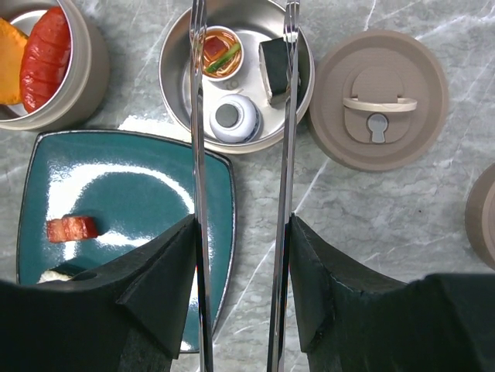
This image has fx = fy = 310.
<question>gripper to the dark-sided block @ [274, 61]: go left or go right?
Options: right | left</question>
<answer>right</answer>
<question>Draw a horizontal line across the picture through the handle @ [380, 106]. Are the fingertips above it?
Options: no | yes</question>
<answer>no</answer>
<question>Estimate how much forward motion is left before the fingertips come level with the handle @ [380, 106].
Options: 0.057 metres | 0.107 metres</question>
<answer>0.107 metres</answer>
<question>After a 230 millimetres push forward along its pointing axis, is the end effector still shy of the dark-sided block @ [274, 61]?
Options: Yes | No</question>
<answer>No</answer>
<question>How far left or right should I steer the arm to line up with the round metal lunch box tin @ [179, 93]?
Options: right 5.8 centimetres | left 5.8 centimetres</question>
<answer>left 5.8 centimetres</answer>
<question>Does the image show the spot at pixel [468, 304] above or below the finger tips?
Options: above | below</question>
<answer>below</answer>
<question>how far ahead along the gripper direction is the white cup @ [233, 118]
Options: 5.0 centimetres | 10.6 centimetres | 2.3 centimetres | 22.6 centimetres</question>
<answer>10.6 centimetres</answer>
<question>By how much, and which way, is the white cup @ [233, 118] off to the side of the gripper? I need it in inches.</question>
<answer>Left 0.4 inches</answer>
